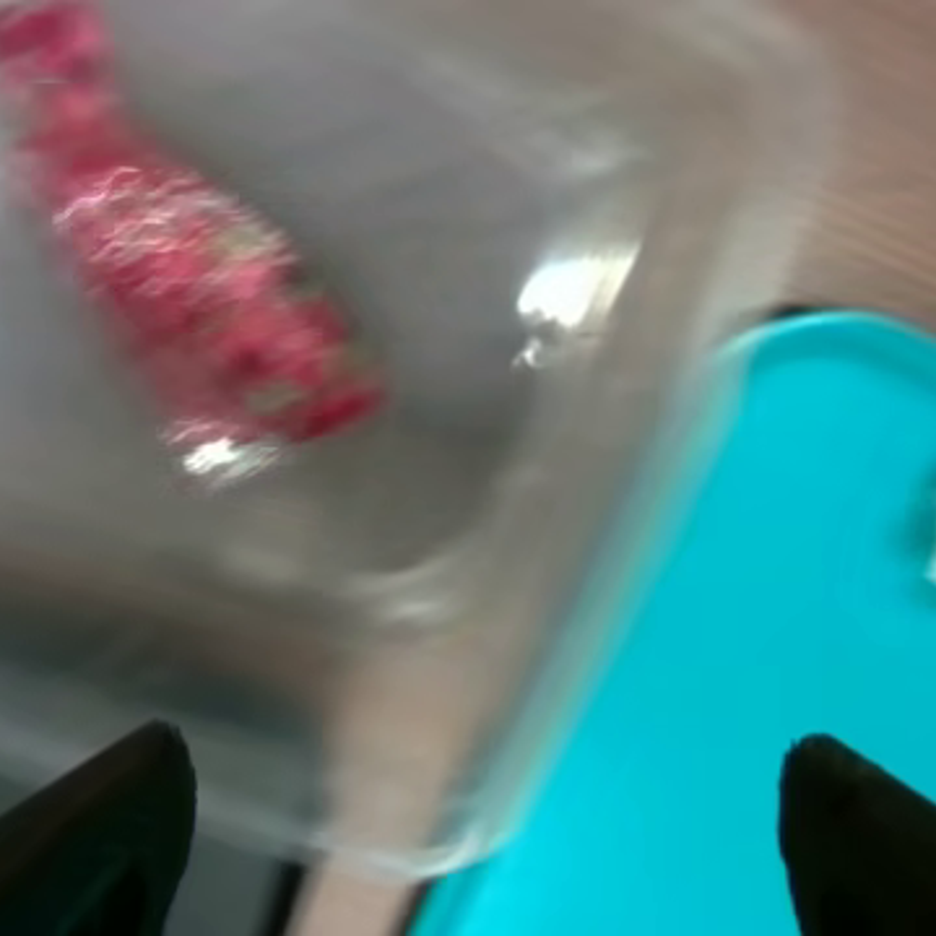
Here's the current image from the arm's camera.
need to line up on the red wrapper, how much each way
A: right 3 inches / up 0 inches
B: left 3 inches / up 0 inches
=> B
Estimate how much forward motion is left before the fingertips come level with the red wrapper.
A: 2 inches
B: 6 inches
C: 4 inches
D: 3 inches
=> B
